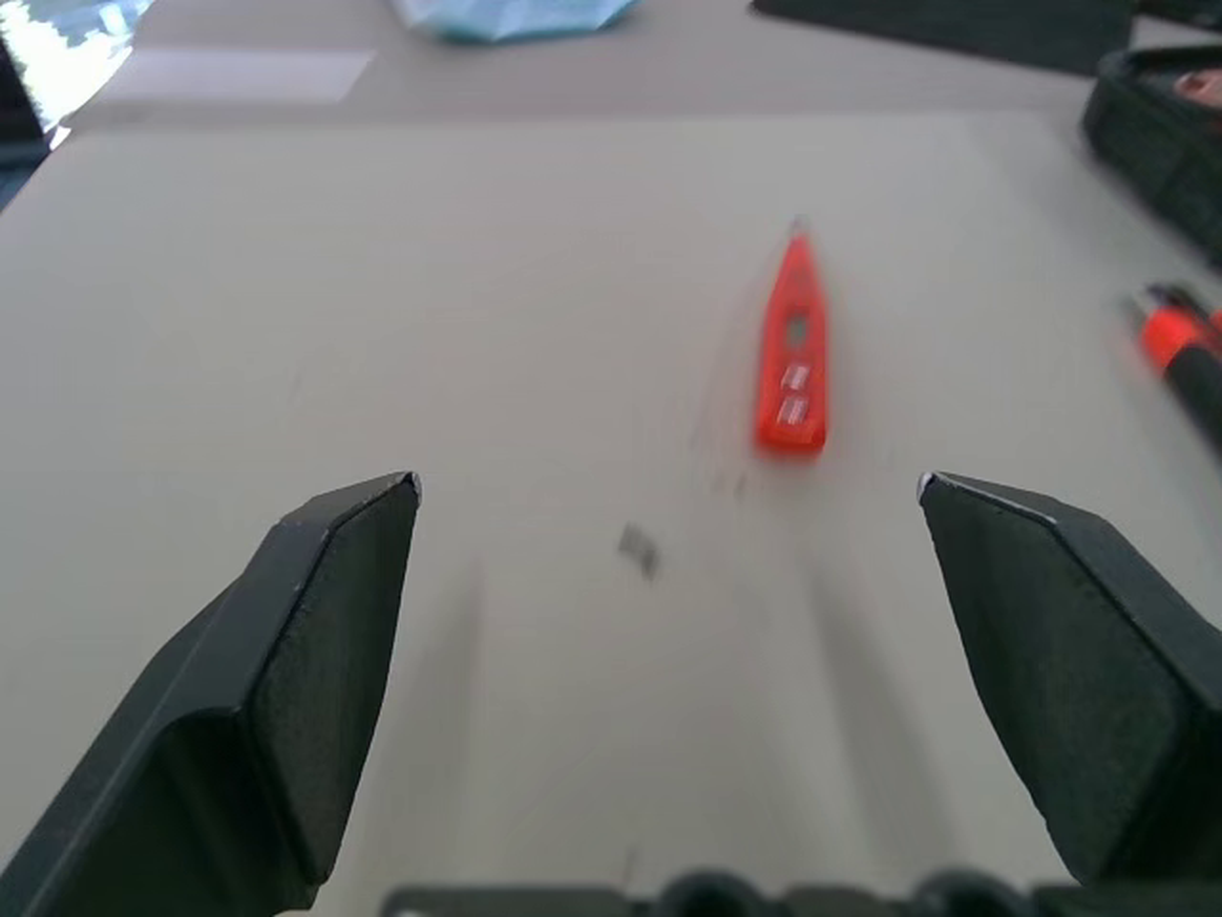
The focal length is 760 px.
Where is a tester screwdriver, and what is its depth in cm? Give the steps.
Pixel: (789, 354)
Endpoints: (760, 340), (827, 340)
Apparent size = 827 - 760 = 67 px
Real size ~ 1.8 cm
Depth = focal length * real size / apparent size = 760 * 1.8 / 67 = 20.4 cm
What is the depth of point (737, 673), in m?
0.149
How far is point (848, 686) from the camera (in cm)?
14.7
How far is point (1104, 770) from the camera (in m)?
0.067
